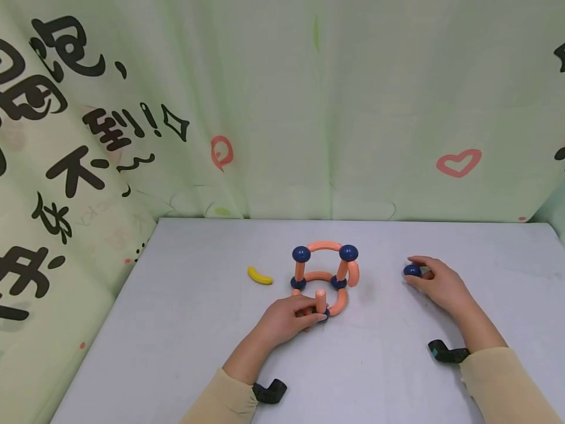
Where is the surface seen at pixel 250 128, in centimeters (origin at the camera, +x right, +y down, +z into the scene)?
(-6.7, -19.4, 59.7)

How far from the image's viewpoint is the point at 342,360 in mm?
524

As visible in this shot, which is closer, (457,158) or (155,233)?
(457,158)

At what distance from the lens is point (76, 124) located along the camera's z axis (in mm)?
540

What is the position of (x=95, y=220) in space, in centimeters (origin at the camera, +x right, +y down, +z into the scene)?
(-40.6, 1.9, 61.3)

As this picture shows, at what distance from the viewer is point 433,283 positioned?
552 mm

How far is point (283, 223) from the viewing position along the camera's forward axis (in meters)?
0.77

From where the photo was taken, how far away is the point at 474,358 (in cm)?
45.5

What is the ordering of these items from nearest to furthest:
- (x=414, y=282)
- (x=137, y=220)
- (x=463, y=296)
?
(x=463, y=296), (x=414, y=282), (x=137, y=220)

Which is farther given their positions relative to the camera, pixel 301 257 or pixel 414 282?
pixel 414 282

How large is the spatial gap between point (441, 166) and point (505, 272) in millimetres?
282

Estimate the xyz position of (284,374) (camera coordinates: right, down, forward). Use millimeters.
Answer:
(3, 321, 511)

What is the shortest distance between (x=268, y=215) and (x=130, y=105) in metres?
0.42

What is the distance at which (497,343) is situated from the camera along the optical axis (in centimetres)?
46.2

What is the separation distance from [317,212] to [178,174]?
36.9 centimetres

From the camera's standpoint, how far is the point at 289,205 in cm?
74.2

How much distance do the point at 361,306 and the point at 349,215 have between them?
0.26 m

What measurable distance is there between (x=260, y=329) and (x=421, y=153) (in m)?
0.50

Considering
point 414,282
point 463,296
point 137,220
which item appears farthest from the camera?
point 137,220

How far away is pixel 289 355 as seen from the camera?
1.754 feet

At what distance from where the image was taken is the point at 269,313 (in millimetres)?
542

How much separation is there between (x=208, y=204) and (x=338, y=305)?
1.405 feet

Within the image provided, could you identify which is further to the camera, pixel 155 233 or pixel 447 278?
pixel 155 233
